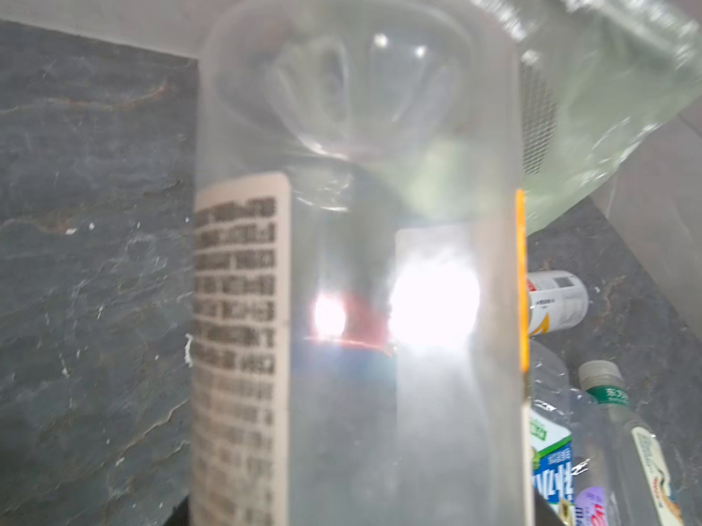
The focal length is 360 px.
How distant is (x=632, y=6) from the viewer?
0.451 ft

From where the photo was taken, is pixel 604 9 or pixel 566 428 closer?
pixel 604 9

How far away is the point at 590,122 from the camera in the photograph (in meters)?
0.172

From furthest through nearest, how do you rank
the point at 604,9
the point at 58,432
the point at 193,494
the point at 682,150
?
the point at 682,150
the point at 58,432
the point at 604,9
the point at 193,494

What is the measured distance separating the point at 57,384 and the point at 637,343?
2.167 feet

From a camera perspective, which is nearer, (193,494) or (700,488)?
(193,494)

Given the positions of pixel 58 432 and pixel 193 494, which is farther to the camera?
pixel 58 432

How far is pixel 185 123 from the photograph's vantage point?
41.6 centimetres

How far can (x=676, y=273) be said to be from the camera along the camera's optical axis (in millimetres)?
639

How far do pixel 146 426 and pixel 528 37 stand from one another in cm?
30.5

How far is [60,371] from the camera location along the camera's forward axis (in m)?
0.253

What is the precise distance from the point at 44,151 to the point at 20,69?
112 millimetres

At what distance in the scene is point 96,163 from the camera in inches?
13.69

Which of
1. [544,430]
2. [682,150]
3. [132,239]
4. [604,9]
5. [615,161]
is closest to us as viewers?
[604,9]

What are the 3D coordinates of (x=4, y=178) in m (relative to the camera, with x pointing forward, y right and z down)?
(0.309, -0.285, -0.065)

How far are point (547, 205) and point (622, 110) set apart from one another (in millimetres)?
56

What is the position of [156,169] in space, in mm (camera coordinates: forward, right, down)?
(369, -193, -88)

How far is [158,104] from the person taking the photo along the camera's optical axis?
16.47 inches

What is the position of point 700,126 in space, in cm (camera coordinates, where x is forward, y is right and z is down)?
(60.3, 61.0, -22.4)

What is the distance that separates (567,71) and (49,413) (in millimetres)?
342

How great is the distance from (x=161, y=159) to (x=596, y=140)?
37.7 cm

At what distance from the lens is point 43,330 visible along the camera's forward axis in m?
0.262

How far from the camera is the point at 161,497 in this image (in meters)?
0.236
